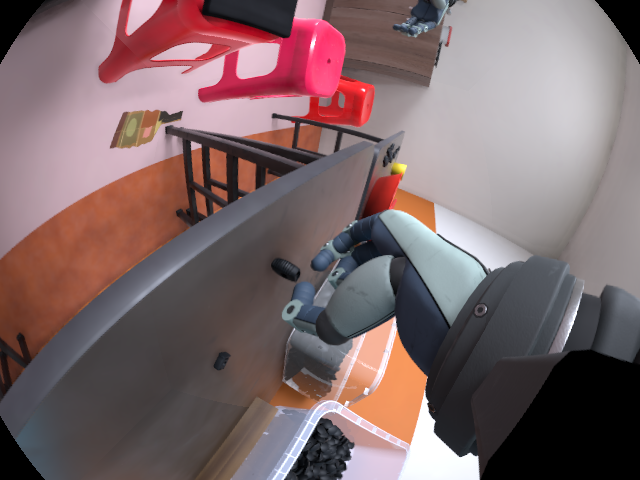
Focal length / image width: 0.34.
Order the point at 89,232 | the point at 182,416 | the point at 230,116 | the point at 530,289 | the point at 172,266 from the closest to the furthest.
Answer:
the point at 530,289 < the point at 172,266 < the point at 182,416 < the point at 89,232 < the point at 230,116

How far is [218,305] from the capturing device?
10.3cm

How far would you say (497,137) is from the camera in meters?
1.19

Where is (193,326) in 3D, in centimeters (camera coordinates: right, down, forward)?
(-6.0, 4.1, 8.7)

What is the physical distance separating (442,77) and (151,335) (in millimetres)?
1946

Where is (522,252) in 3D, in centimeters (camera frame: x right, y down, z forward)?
(183.4, 11.3, 139.3)

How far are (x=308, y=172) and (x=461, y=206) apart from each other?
1.92 metres

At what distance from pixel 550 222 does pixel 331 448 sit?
234.9 centimetres

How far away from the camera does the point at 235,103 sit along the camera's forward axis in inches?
33.39

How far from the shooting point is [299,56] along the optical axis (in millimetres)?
495

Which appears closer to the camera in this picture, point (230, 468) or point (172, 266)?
point (172, 266)

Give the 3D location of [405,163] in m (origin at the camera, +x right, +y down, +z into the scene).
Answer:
(0.712, -0.637, 1.664)

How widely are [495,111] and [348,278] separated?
194.0cm

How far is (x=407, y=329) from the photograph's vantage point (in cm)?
6.4

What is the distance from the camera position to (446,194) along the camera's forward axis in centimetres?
162.8

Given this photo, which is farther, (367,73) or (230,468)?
(367,73)

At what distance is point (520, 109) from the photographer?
3.167ft

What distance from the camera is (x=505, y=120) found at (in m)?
1.08

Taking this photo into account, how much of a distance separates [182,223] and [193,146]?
353 millimetres

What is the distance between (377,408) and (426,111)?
184.1 cm

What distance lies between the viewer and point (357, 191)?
339 mm

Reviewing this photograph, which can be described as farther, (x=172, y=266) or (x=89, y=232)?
(x=89, y=232)

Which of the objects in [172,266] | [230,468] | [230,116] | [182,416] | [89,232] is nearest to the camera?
[172,266]
